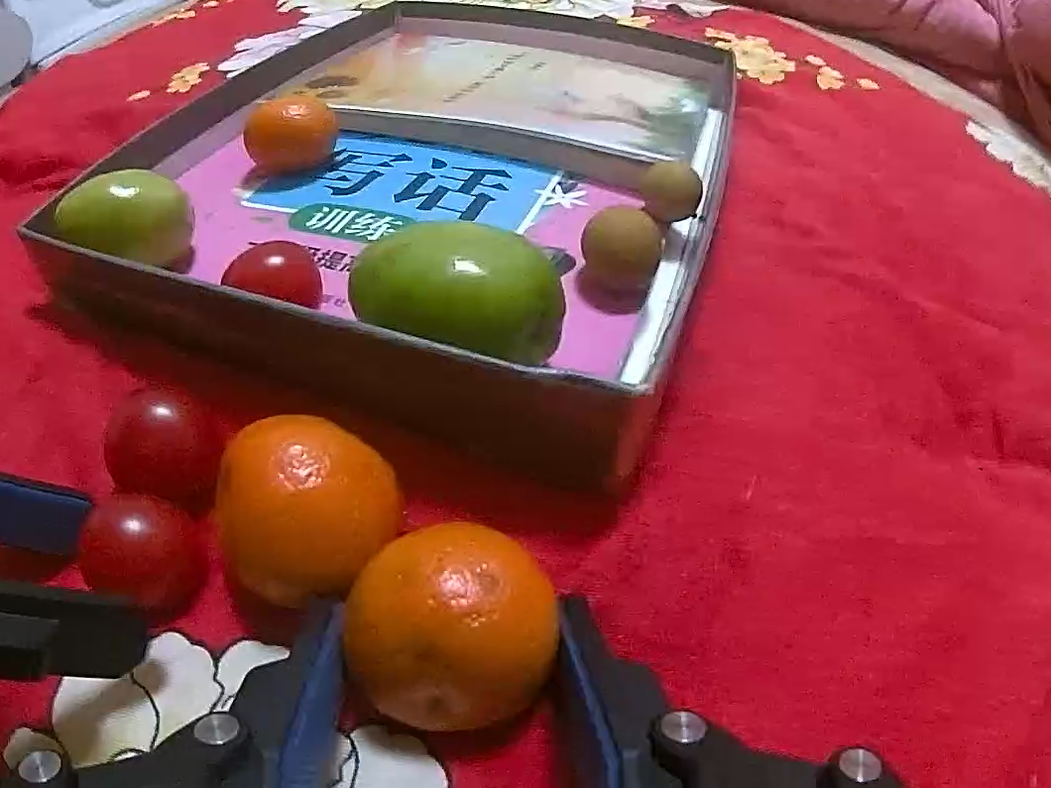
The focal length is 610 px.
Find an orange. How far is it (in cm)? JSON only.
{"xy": [450, 627], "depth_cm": 9.7}
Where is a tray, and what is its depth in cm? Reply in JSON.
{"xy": [467, 113], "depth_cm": 23.5}
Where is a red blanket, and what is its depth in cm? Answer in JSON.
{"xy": [924, 515], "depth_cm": 12.4}
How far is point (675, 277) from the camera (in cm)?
18.3
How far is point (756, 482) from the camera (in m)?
0.133
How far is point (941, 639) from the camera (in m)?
0.102
